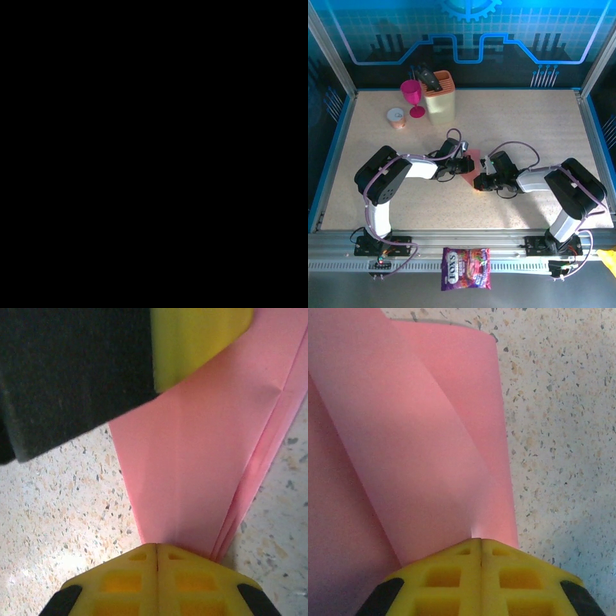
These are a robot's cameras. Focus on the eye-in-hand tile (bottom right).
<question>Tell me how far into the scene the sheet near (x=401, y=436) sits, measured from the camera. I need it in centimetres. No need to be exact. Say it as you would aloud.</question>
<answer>seven centimetres</answer>
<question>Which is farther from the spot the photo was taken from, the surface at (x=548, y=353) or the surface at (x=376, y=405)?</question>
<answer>the surface at (x=548, y=353)</answer>
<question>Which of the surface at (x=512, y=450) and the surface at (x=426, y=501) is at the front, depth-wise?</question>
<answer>the surface at (x=426, y=501)</answer>
